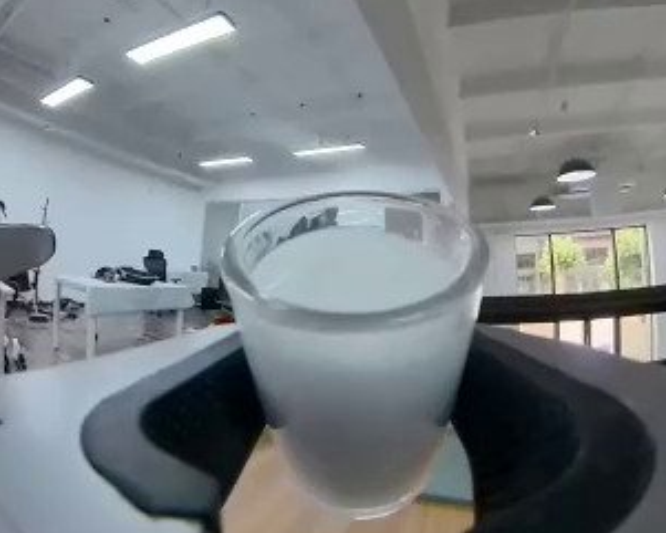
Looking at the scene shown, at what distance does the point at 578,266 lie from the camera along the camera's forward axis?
6.813 meters

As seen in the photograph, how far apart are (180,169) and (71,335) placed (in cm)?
393.7

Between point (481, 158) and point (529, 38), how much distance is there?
3.587m

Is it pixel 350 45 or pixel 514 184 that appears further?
pixel 514 184

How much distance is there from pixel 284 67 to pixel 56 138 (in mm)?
4266

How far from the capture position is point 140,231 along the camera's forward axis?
630.9 centimetres

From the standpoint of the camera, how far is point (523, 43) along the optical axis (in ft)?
10.294

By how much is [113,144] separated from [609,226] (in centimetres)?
1055.4

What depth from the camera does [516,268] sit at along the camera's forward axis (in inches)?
289.62

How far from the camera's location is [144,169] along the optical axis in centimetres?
621.3

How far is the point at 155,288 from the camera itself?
3.621 metres

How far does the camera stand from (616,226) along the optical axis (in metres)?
6.363

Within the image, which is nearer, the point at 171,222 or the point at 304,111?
the point at 304,111

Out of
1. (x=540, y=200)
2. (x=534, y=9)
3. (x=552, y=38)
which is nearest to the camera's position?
(x=534, y=9)

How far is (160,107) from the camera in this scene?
5355 millimetres

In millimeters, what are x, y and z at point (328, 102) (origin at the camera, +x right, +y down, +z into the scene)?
(-100, -2688, 5092)

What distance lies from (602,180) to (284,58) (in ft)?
23.226

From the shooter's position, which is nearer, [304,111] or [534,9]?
[534,9]

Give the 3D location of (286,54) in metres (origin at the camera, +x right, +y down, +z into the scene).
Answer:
(-0.654, -2.704, 3.732)

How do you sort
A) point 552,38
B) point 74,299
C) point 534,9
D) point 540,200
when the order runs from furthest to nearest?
point 540,200 > point 74,299 > point 552,38 > point 534,9

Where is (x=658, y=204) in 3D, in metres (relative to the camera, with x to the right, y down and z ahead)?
(7.342, -0.880, 5.649)

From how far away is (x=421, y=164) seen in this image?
584.0 cm

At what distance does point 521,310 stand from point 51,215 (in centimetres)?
663.1
